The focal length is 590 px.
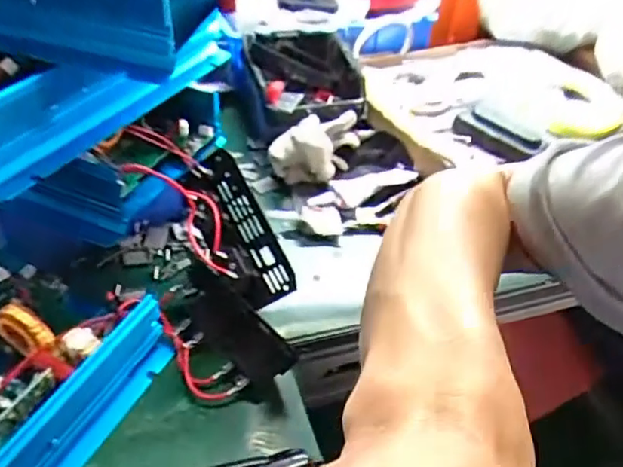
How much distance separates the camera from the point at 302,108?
616 mm

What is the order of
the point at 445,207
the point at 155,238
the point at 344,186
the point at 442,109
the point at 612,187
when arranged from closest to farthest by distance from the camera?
the point at 612,187 → the point at 445,207 → the point at 155,238 → the point at 344,186 → the point at 442,109

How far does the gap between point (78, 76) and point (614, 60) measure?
0.634 m

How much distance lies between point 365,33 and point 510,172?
0.404m

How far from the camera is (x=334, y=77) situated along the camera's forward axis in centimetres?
66.2

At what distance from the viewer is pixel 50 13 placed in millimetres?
358

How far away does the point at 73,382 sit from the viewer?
380 millimetres

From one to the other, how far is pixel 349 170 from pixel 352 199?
0.059m

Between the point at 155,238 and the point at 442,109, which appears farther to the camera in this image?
the point at 442,109

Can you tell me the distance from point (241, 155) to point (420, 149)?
0.632 ft

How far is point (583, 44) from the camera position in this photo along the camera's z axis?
2.667 feet

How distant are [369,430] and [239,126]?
0.516 m

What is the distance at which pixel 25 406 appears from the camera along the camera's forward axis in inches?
14.62

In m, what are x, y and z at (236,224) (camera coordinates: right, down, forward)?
(-0.063, -0.008, 0.496)

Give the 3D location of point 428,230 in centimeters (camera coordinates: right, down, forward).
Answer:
(6.1, -0.2, 30.6)

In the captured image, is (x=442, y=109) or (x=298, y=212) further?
(x=442, y=109)

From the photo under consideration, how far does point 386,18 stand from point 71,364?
1.701 ft

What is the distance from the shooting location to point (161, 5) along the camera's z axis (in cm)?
33.6

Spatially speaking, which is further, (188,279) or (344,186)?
(344,186)

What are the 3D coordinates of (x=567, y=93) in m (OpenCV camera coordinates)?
(0.312, -0.172, 0.717)

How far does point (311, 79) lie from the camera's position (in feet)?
2.131

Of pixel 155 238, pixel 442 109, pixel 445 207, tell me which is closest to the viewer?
pixel 445 207

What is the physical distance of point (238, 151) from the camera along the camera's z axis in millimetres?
648
